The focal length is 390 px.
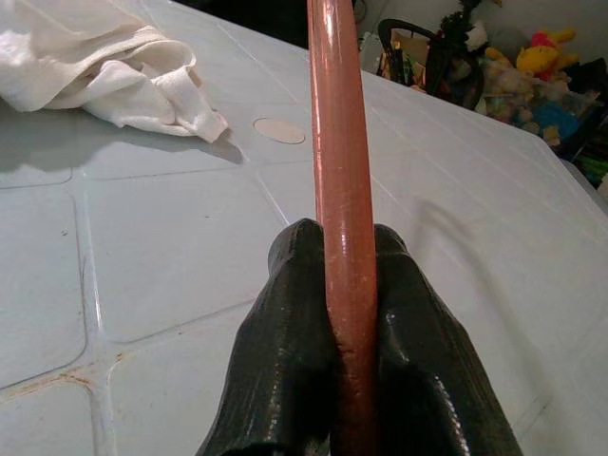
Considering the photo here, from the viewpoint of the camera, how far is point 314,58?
3.67 inches

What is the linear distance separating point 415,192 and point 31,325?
292 millimetres

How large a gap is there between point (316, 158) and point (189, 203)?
0.163 meters

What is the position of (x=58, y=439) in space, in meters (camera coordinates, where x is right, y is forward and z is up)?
(-0.076, 0.119, -0.066)

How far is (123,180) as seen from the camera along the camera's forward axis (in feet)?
0.746

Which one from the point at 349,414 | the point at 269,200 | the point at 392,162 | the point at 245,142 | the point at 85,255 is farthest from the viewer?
the point at 392,162

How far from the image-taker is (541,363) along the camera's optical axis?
0.220 metres

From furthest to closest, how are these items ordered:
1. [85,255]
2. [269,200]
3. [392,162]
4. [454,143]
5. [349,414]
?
[454,143], [392,162], [269,200], [85,255], [349,414]

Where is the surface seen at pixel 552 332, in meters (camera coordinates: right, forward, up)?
(0.158, 0.247, -0.070)

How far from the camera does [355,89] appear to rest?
0.284ft

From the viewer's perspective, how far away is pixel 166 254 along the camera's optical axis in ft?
0.632

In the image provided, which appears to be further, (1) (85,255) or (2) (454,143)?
(2) (454,143)

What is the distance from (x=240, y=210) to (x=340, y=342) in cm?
18.6

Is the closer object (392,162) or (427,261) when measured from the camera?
(427,261)

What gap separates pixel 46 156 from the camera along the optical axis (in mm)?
222

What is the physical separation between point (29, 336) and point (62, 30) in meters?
0.182

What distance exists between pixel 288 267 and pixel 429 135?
47.2 cm

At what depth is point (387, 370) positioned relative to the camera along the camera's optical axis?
5.7cm

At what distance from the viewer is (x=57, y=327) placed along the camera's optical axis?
0.479ft

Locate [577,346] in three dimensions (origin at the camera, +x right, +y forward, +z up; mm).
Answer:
(171, 244, -77)

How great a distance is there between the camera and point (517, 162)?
526mm

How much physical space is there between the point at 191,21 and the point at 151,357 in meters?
0.583
